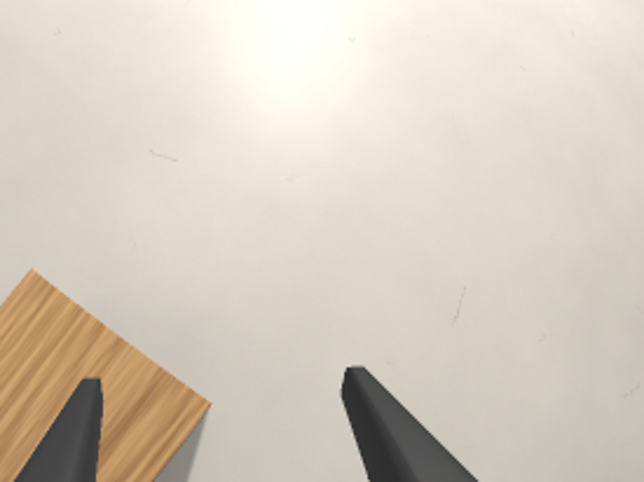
I'm checking: the block at [31, 389] further than 16cm from the camera?
Answer:
no
From the block at [31, 389], how far is point [190, 370]? (in centimeters)
Answer:
6.8cm
Please tell me the depth of point [204, 214] as seen from the camera. (in centimeters)
Answer:
19.3cm
In terms of distance to the camera, which is greater: point [214, 333] or point [511, 218]?
Answer:
point [511, 218]
How far into the scene is point [190, 370], counting from the camera? (in centimeters)
Answer:
17.3cm
50cm: is point [378, 317] farther than that from the camera?
Answer:
no
From the camera, how far is point [317, 256]? (in centimeters)
Answer:
19.6cm
